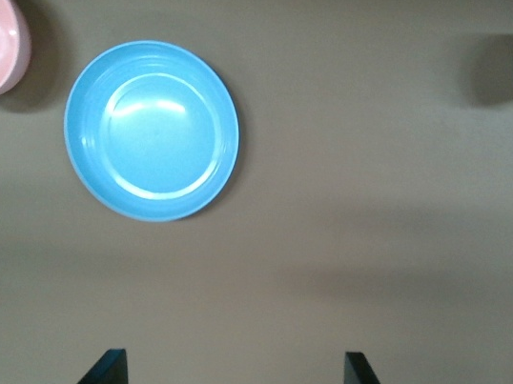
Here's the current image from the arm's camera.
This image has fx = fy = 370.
**Which direction, up or down in its own view, must the hand go to point right at the blue plate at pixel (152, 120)? Answer in JSON.**
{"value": "up"}

**How far is the blue plate from where the picture was taken? Answer in m. Answer in JSON.**
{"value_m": 0.428}

**Is the gripper more to the left than the blue plate is? Answer in JSON.**
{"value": false}

